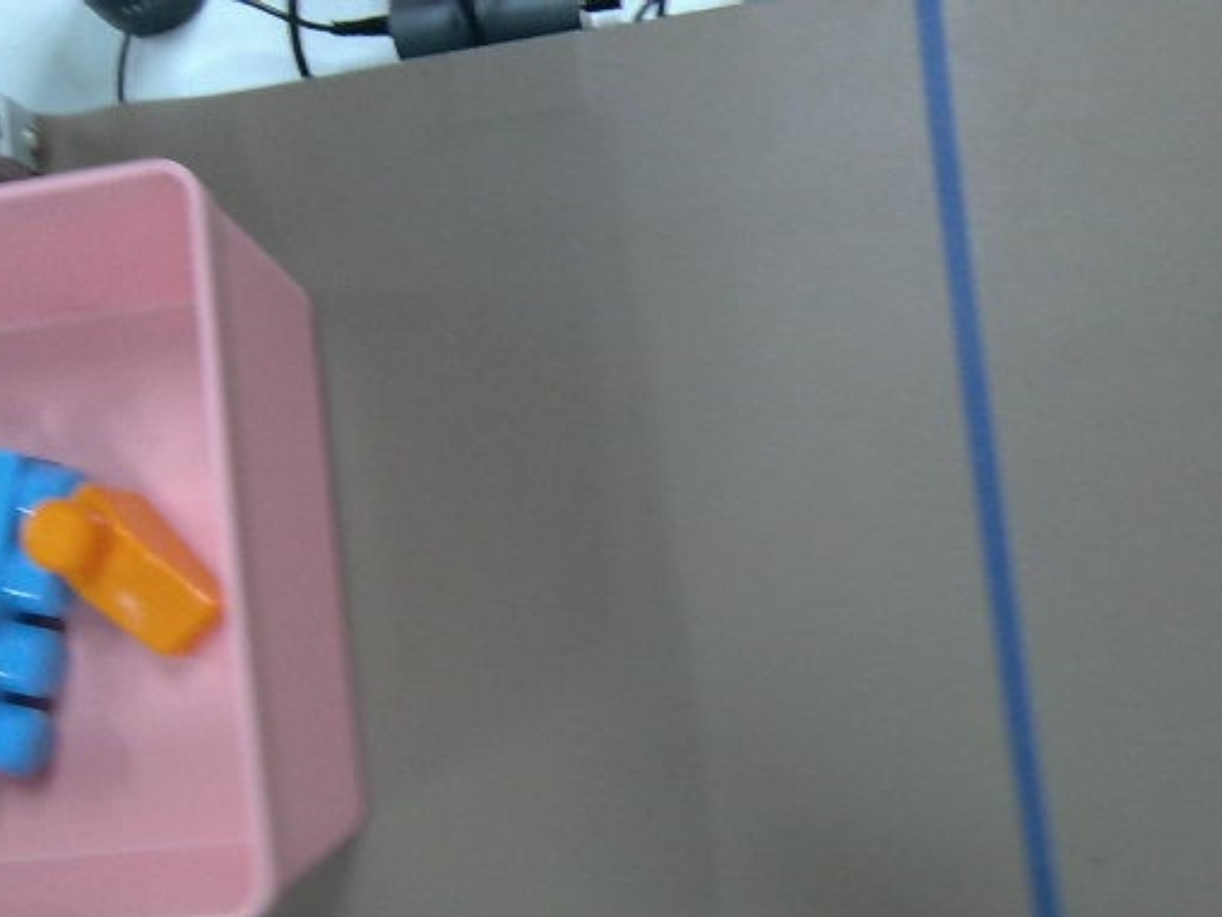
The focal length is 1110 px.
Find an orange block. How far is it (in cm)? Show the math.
Pixel: (102, 540)
Edges: (51, 501), (214, 624)
Span in the image = sqrt((214 - 51)**2 + (624 - 501)**2) = 204 px
Real span ~ 7.3 cm
Depth = focal length * real span / span in the image = 1110 * 7.3 / 204 = 39.7 cm
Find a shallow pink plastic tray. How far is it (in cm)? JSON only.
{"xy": [87, 318], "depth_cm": 46.7}
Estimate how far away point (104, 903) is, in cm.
38.4
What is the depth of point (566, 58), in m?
0.450
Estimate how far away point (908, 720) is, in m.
0.422
